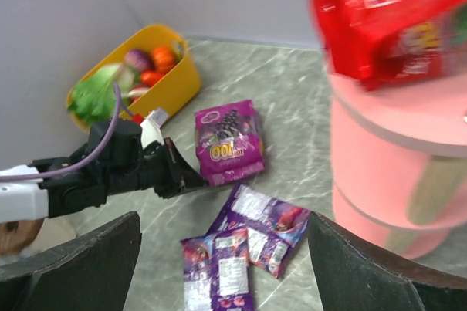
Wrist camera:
Quick one: in the image, is the purple candy bag seen at <218, 297> right of the red bag seen at <380, 41> or left of it?
Answer: left
If the gripper moves 20 centimeters forward, will its fingertips undershoot the purple candy bag seen at <218, 297>? Write 1 for yes and 0 for no.
Answer: 0
The red bag seen at <380, 41> is the target. Does the purple candy bag seen at <218, 297> need to go farther from the camera or closer to it to reach it? Answer with one word.
Answer: closer
Toward the red bag seen at <380, 41>, does the purple candy bag seen at <218, 297> need to move up or down in the image?
Answer: up
